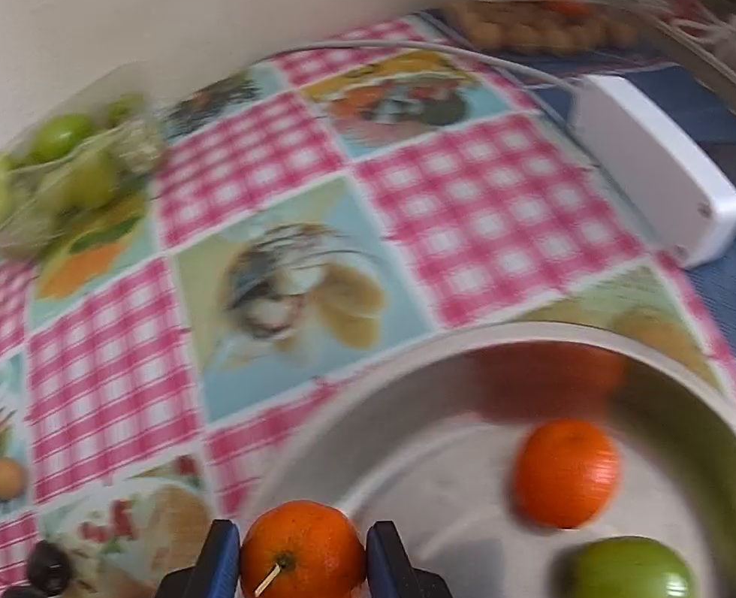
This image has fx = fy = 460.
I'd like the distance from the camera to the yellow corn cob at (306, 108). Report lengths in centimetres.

I don't see the yellow corn cob anywhere in the frame.

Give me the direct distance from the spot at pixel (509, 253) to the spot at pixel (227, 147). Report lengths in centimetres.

21.2 cm.

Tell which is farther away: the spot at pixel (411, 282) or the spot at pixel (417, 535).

The spot at pixel (411, 282).

